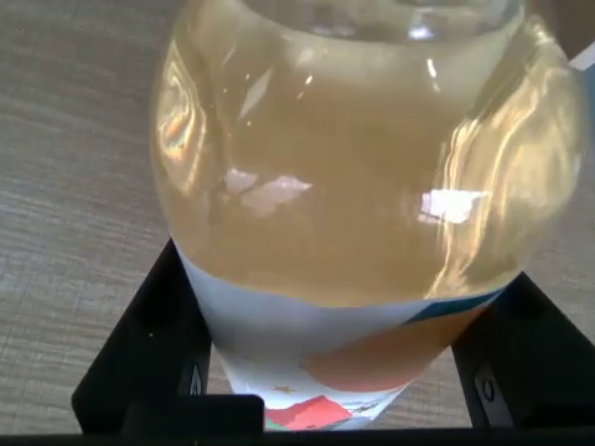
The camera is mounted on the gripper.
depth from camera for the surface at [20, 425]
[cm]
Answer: 15.9
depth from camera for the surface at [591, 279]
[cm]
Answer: 24.6
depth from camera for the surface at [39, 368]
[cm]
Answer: 16.7
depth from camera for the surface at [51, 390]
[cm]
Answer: 16.6
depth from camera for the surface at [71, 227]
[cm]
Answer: 18.6
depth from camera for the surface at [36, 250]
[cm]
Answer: 18.0
